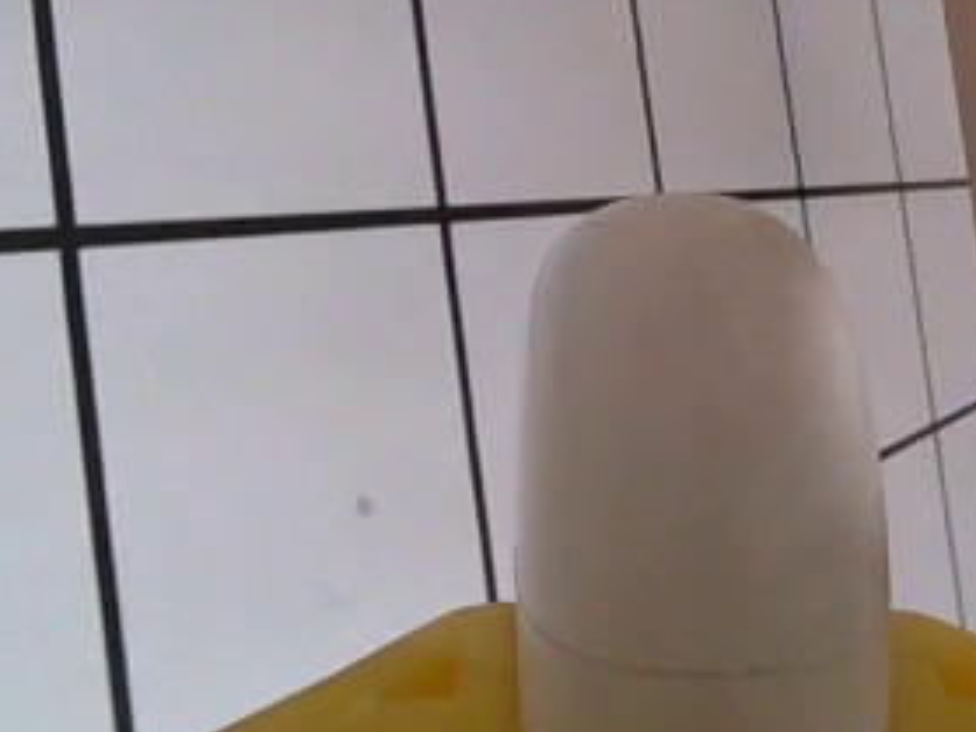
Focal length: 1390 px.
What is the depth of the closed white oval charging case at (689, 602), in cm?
7.5
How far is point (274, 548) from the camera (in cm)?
26.1
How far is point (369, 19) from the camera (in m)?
0.30
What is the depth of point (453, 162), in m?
0.32
